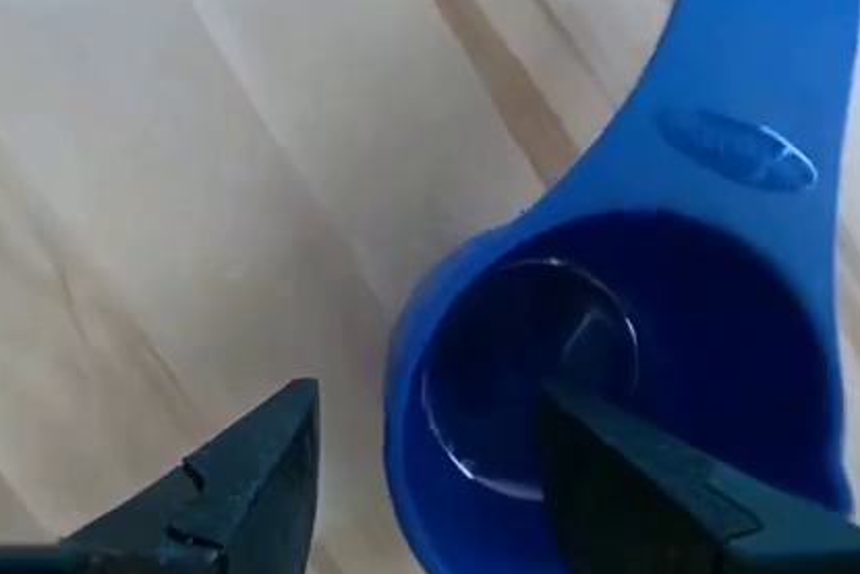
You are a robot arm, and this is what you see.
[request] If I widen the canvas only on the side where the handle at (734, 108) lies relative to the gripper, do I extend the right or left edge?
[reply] right
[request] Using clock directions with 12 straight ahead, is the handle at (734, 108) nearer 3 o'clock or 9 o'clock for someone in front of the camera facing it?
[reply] 9 o'clock
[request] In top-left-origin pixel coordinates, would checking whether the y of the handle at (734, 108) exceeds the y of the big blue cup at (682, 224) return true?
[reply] no
